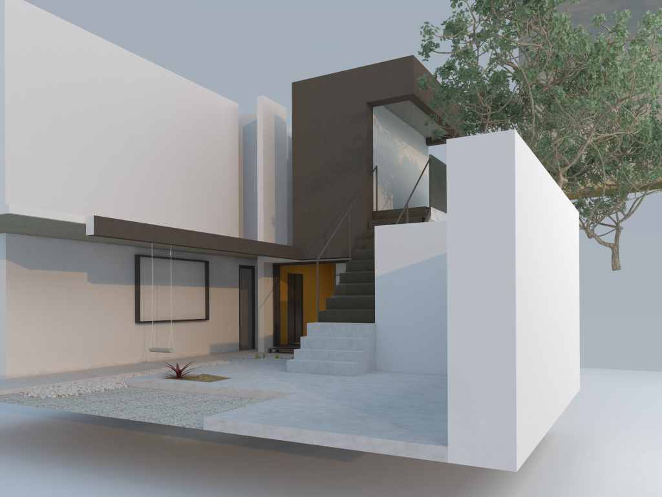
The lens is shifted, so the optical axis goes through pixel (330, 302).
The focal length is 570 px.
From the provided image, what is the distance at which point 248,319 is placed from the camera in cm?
1382

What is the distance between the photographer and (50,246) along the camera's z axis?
919cm

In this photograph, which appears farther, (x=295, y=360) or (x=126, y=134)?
(x=126, y=134)

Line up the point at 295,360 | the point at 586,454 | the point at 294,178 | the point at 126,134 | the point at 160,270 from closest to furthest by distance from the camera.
the point at 586,454 → the point at 295,360 → the point at 126,134 → the point at 160,270 → the point at 294,178

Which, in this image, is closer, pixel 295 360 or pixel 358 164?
pixel 295 360

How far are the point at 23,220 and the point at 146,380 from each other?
103 inches

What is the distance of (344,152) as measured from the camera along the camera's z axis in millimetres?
11520

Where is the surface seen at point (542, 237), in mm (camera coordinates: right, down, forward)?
(1839, -561, 4956)

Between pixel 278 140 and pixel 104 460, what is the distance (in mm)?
8939

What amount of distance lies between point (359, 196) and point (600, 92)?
4.64m

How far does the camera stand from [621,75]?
7.74 meters

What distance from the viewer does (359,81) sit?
37.3 ft

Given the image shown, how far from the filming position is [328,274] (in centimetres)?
1551

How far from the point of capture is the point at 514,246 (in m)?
3.94

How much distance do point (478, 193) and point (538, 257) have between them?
1.05 metres

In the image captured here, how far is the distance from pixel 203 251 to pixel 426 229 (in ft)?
17.0

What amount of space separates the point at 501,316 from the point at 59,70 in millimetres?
8694

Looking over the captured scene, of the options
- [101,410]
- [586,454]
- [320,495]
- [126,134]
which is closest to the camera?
[320,495]

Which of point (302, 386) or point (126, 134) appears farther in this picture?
point (126, 134)

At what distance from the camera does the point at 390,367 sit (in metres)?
8.73

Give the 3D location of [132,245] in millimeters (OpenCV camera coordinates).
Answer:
(-3638, -1044, 10479)

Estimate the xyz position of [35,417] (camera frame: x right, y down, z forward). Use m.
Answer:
(-4.73, 1.84, 9.12)

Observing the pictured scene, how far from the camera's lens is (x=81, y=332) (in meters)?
9.67
